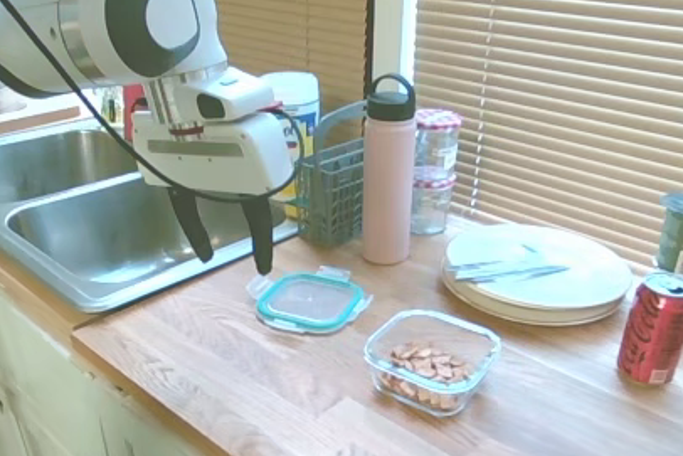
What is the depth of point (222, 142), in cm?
65.8
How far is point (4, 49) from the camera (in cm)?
54.9
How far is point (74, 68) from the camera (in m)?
0.55
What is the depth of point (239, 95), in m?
0.61
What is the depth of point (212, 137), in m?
0.66
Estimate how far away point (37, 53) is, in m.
0.55
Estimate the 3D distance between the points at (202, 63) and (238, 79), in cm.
3.6
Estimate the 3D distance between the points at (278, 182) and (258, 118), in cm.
6.4
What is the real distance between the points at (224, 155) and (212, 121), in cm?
3.9
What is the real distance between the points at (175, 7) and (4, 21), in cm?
14.1
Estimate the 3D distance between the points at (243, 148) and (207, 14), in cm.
12.7
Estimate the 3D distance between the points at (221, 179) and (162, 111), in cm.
8.7
